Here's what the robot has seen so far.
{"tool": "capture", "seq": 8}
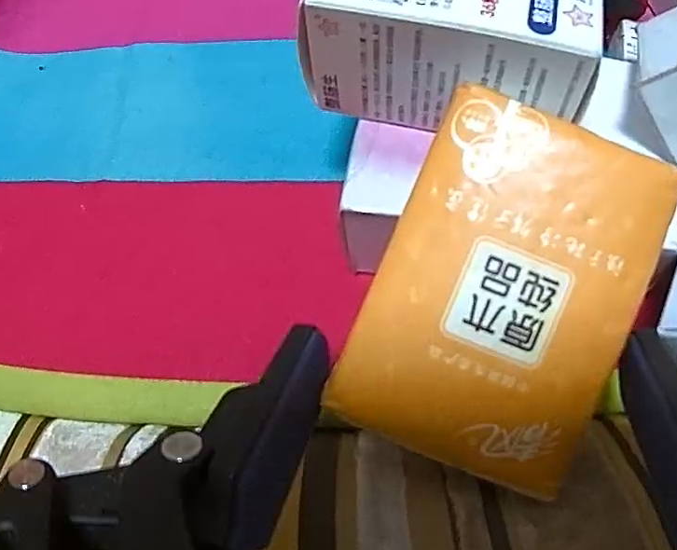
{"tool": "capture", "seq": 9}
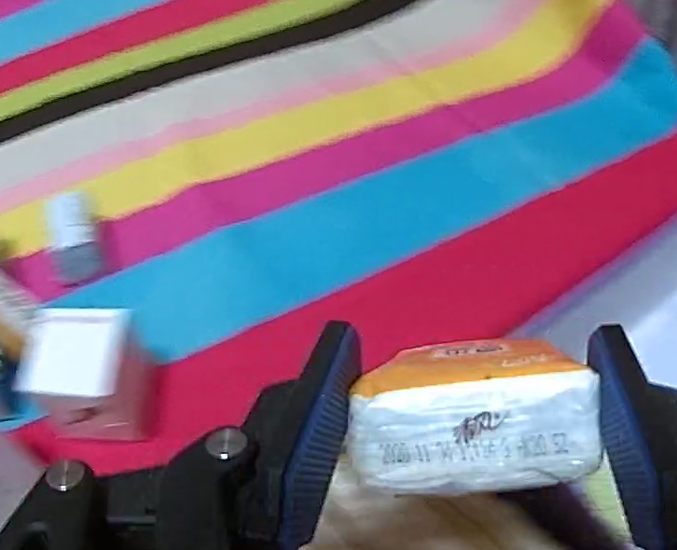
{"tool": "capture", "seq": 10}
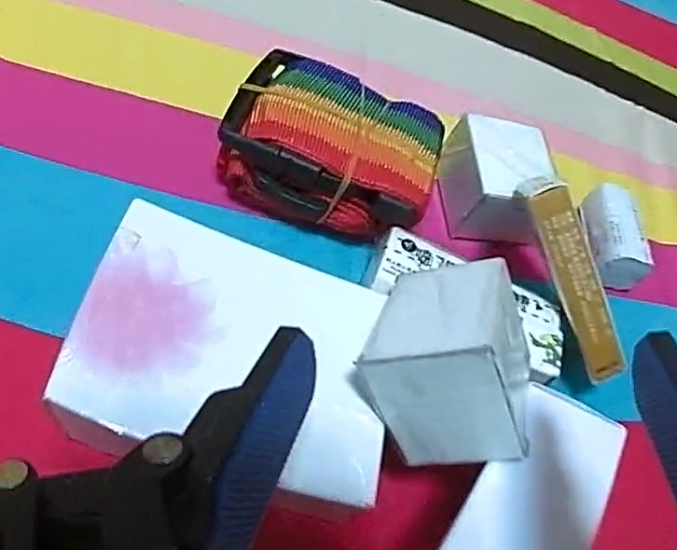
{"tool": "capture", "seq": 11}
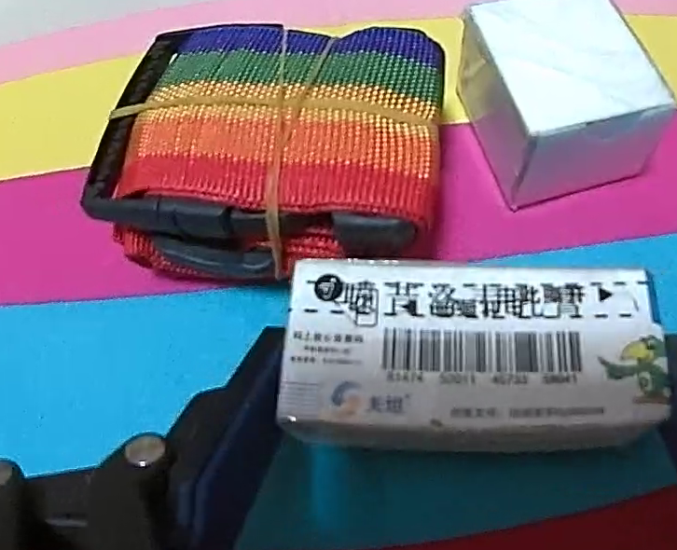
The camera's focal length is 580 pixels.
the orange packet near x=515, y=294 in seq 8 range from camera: 4.1 in
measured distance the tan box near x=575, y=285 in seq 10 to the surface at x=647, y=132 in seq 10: 8.5 in
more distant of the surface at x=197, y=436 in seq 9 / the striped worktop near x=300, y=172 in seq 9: The striped worktop near x=300, y=172 in seq 9
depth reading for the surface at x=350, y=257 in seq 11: 4.8 in
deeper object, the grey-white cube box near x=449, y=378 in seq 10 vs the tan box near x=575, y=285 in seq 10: The tan box
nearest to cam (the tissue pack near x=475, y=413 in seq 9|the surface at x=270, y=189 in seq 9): The tissue pack near x=475, y=413 in seq 9
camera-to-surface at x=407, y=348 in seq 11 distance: 4.1 in
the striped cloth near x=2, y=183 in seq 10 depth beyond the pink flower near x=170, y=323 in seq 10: 1.4 in
